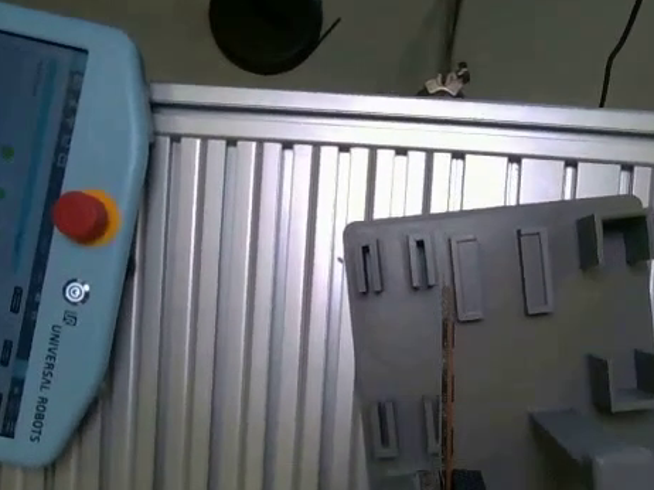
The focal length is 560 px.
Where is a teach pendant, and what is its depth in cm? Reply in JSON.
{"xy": [17, 227], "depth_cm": 36.3}
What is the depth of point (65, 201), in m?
0.339
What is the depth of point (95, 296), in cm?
36.1
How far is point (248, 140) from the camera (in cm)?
39.2
